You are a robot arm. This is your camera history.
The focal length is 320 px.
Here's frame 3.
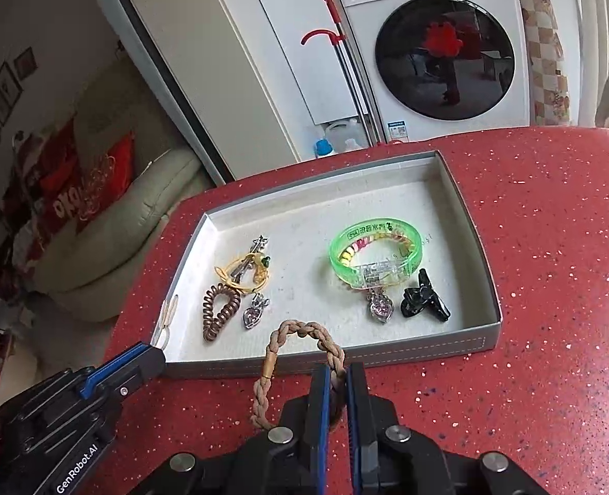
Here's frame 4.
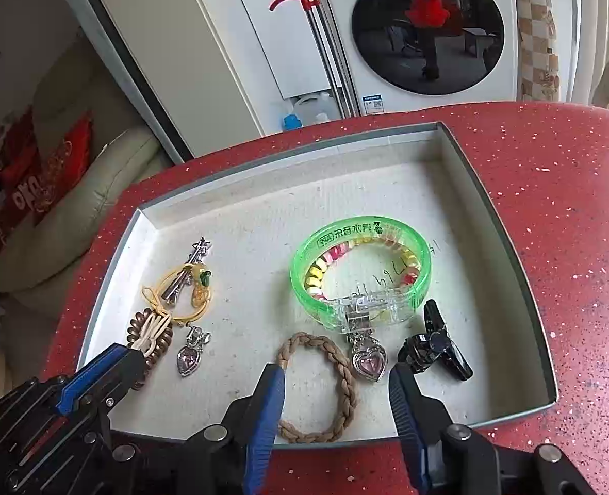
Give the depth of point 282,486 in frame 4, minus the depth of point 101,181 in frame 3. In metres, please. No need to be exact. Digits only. -1.03
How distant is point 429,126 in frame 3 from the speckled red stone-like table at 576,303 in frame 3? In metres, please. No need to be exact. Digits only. 1.07
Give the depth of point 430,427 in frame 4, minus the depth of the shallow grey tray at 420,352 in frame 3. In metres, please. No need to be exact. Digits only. -0.11
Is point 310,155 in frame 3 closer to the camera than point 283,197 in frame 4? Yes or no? no
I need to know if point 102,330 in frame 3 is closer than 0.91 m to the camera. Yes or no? no
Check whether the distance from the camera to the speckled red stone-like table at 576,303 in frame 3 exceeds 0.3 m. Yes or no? no
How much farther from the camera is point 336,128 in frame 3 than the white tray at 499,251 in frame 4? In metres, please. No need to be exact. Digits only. 1.08
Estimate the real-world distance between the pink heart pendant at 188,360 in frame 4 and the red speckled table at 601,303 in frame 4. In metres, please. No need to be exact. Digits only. 0.26
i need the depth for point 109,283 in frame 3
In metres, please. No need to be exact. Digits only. 1.04
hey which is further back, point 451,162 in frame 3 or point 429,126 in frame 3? point 429,126 in frame 3
